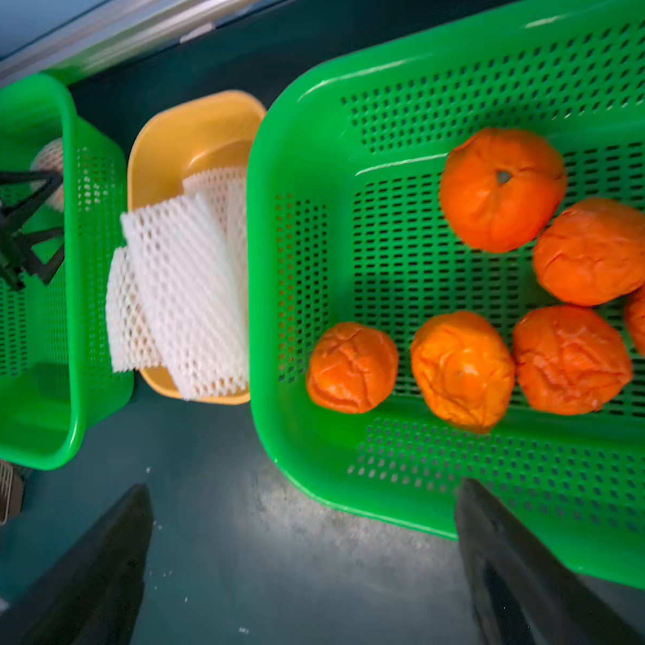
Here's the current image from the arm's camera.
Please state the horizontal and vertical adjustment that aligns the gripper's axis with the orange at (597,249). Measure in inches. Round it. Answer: right by 6, then up by 1
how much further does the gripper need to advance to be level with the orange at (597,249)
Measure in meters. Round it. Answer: 0.13
